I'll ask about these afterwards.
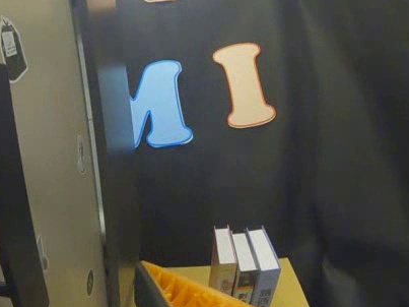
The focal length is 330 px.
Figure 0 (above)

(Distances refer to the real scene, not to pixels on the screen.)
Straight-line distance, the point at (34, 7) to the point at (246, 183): 89.7 centimeters.
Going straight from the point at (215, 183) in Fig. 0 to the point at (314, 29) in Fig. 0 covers 65.5 centimeters.
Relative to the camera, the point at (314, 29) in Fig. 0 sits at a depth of 100.9 centimeters.
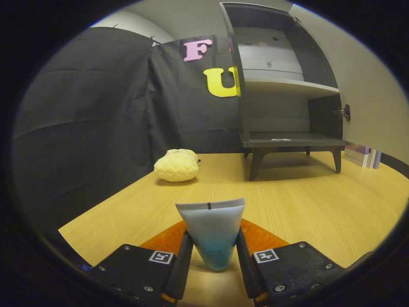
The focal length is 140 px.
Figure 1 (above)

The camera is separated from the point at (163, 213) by 23.8 centimeters.
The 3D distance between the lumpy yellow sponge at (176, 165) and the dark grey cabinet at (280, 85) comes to 39.7 centimeters.
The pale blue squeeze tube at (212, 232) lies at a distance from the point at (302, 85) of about 43.3 centimeters.
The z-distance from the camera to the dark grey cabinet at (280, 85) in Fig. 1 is 31.5 centimeters.
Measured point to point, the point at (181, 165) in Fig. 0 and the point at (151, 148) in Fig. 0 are 10.8 centimeters apart.
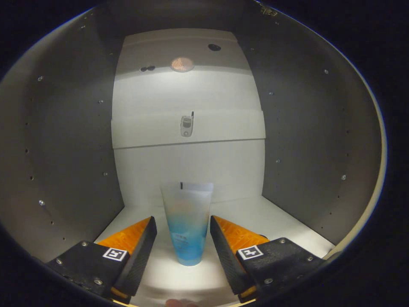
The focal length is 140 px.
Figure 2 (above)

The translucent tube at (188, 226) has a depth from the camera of 9.9 centimeters.
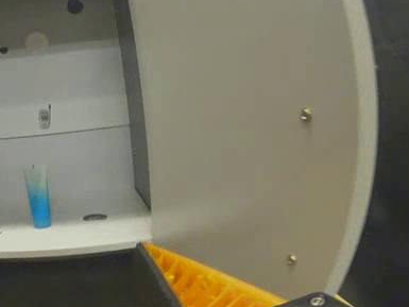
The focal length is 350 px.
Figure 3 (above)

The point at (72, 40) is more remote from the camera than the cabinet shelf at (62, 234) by 14.5 centimeters.
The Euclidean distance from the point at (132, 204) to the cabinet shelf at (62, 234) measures 17.8 centimeters.
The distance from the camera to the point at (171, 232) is 43.5 centimeters.
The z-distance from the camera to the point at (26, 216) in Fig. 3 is 58.3 centimeters.
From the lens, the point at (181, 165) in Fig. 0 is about 101.2 centimeters away.
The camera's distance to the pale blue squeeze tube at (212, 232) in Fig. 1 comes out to 9.3 centimeters.
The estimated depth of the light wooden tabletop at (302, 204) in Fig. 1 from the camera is 20.8 centimeters.
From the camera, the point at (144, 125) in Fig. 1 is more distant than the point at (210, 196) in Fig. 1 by 54.4 centimeters.
